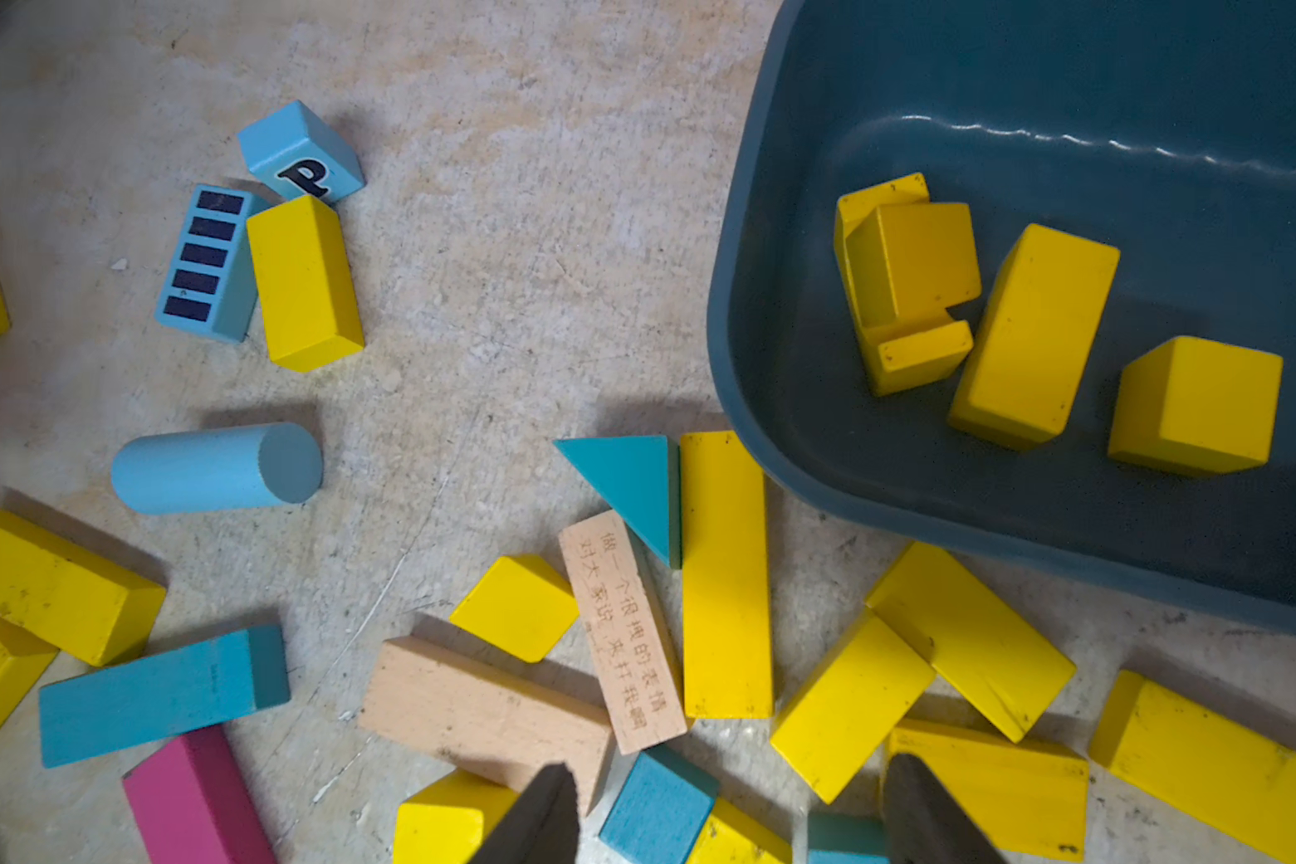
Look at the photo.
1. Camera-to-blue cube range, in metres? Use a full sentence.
From the lens, the blue cube is about 0.218m away.
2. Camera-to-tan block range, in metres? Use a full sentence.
From the lens, the tan block is about 0.191m away.
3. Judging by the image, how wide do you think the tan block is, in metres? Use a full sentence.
Edge to edge, the tan block spans 0.026m.
